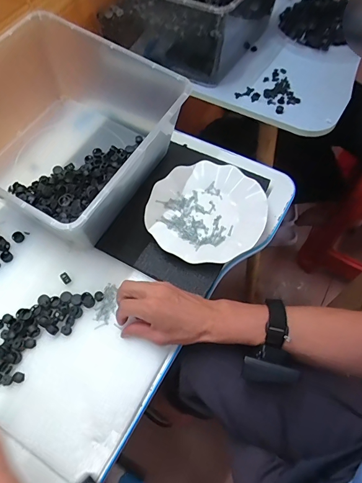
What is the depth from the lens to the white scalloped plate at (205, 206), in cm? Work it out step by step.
Edge pixels: (144, 212), (268, 212)
Actual span parallel to the image plane ≈ 19.8 cm
Span in pixels = 268 - 144 = 124 px
Focal length ≈ 350 px
Distance from the camera = focal length × actual span / span in pixels = 350 × 19.8 / 124 = 55.9 cm
